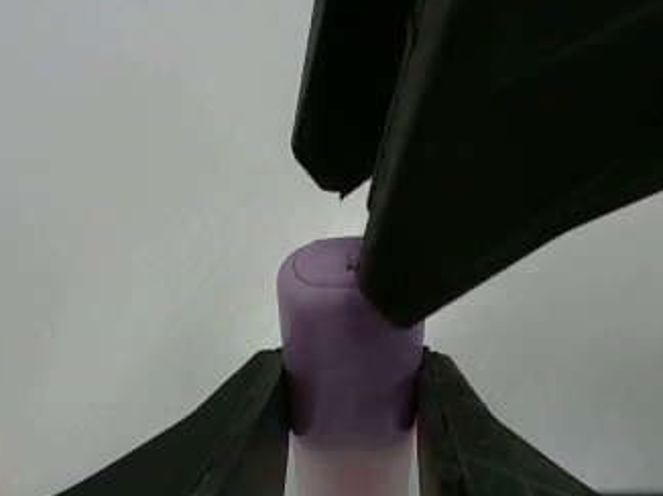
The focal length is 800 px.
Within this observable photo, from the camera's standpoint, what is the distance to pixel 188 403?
41.1 centimetres

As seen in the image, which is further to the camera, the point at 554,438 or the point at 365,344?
the point at 554,438

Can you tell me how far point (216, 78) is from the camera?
1.598ft

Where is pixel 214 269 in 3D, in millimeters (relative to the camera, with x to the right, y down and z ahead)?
(-63, 12, 440)

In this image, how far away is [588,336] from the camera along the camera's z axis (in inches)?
17.61

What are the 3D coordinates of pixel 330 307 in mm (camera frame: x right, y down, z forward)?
(0, 9, 119)

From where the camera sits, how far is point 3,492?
0.386 m

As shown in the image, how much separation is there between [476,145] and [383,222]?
1.6 centimetres

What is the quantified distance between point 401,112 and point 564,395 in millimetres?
366

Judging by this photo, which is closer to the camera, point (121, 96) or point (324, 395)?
point (324, 395)

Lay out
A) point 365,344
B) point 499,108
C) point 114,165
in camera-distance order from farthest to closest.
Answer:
point 114,165 → point 365,344 → point 499,108

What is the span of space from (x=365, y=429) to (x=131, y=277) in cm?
32.0

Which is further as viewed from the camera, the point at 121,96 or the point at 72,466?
the point at 121,96

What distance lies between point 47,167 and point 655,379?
0.362 metres

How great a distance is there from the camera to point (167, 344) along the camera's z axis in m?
0.421

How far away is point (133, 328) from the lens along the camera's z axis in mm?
423

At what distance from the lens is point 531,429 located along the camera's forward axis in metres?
0.423

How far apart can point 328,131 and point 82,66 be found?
1.238 feet

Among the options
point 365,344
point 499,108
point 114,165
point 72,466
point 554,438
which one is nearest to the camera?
point 499,108

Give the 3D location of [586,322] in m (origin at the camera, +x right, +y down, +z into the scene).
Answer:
(0.148, 0.043, 0.450)

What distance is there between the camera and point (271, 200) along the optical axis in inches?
18.09

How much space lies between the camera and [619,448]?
424mm

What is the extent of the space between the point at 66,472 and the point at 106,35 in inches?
10.08
